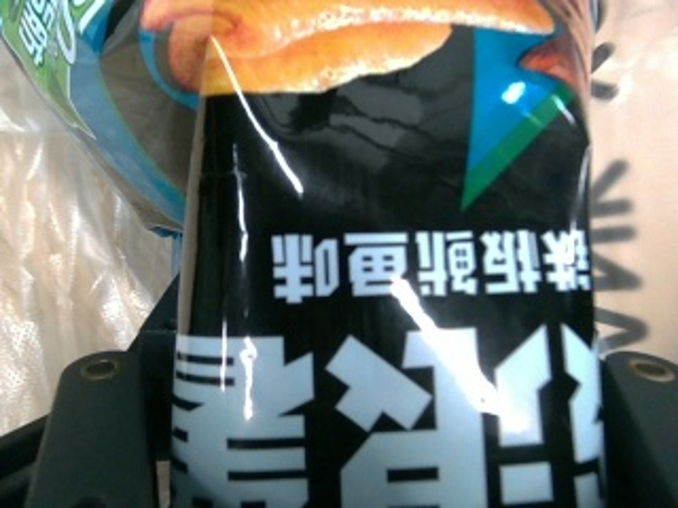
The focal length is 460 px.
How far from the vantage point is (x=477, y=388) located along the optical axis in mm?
62

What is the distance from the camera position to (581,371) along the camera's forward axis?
65 mm

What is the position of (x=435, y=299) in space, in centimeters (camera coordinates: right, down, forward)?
(1.3, 0.6, 6.2)

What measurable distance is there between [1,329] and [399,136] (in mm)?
160

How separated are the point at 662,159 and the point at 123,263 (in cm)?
19.6

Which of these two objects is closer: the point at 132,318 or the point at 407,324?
the point at 407,324

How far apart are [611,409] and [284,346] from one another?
0.052 m

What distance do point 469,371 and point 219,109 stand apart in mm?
48

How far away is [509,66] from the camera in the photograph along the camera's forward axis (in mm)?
64

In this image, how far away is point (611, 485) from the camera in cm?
7.0

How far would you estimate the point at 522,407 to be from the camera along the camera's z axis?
0.062 m

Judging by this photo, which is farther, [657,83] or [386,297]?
[657,83]

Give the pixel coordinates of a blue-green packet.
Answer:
(73, 64)

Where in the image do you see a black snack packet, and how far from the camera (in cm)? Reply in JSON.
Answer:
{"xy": [388, 263], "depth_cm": 6.2}

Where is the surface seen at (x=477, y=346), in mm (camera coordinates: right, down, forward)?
(18, 12, 62)

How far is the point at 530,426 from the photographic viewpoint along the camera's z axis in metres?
0.062

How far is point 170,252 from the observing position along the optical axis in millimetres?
172

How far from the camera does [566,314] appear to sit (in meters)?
0.064
